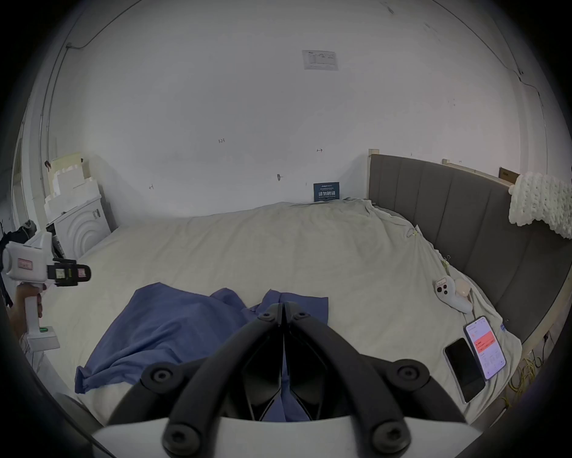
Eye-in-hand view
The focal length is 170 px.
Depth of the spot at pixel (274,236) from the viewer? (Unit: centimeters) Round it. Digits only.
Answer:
70
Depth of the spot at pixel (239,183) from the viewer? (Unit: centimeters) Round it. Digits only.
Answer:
108
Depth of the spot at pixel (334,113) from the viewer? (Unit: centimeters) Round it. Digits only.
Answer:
91
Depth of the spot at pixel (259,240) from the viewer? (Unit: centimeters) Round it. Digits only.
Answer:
68
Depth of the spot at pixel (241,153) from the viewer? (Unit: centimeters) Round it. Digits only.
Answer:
100
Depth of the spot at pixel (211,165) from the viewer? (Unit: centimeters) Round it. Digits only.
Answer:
102
